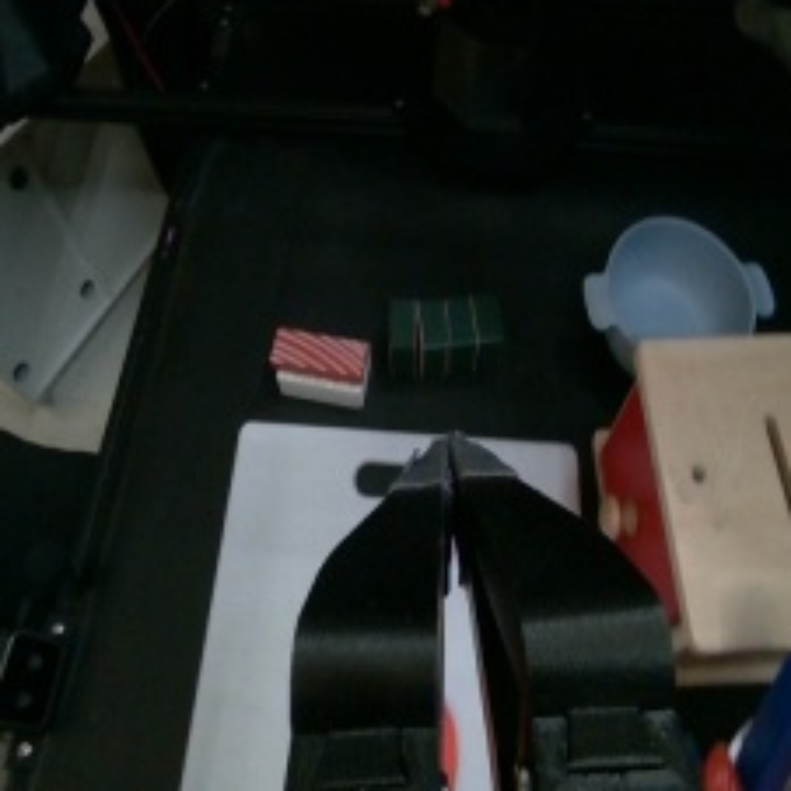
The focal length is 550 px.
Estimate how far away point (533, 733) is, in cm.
7.1
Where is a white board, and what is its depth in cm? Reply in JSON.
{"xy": [257, 638], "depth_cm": 38.1}
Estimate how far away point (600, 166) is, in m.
0.55
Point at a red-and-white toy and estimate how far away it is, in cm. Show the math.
Pixel: (316, 362)
Opposite edges: (272, 359), (369, 377)
Size in the image = sqrt((369 - 272)^2 + (377 - 359)^2) = 99 px
Actual size: about 7.8 cm
Distance = focal length * actual size / size in the image = 550 * 7.8 / 99 = 43.3 cm
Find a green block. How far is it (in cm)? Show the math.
Pixel: (446, 330)
Opposite edges: (388, 340), (503, 334)
Size in the image = sqrt((503 - 388)^2 + (340 - 334)^2) = 115 px
Actual size: about 9.3 cm
Distance = focal length * actual size / size in the image = 550 * 9.3 / 115 = 44.5 cm
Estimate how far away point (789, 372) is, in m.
0.33
